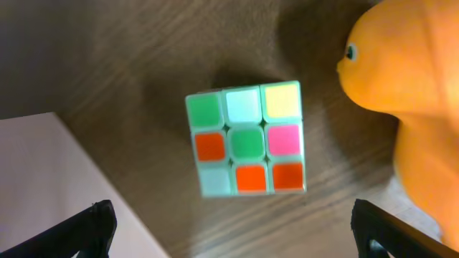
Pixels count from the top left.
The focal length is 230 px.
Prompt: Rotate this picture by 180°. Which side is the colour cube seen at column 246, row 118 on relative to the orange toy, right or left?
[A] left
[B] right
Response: B

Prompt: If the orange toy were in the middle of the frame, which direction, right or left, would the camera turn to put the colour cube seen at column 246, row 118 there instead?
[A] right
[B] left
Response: B

